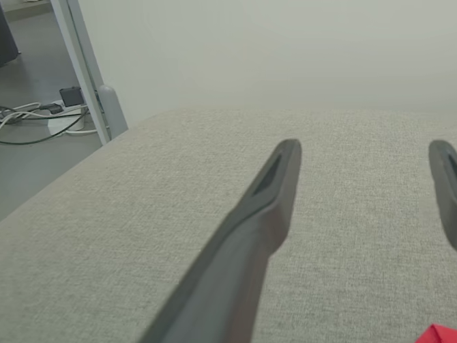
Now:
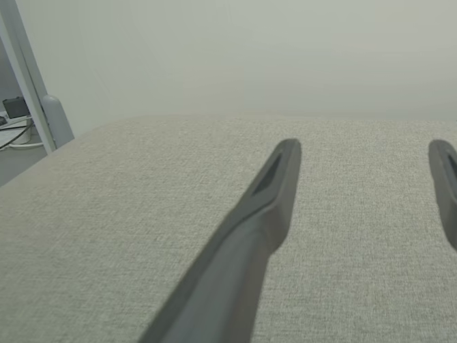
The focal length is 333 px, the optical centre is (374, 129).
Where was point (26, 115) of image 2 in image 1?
[81, 103]
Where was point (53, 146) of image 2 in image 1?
[106, 134]
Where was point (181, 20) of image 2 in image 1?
[229, 15]
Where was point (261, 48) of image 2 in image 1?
[304, 41]
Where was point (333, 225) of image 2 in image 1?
[389, 213]
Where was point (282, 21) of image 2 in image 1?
[325, 15]
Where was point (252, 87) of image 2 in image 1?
[294, 79]
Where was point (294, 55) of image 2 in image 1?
[335, 48]
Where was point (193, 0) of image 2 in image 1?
out of view
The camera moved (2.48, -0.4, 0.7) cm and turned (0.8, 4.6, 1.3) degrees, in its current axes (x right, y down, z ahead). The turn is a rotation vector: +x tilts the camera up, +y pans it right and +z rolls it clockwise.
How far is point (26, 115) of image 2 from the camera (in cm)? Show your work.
Same point in image 1: (81, 103)
Lens distortion: too large to triangulate
Estimated depth ≈ 108.3 cm
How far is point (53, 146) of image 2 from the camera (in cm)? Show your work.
Same point in image 1: (106, 134)
Lens distortion: too large to triangulate
Estimated depth ≈ 80.4 cm
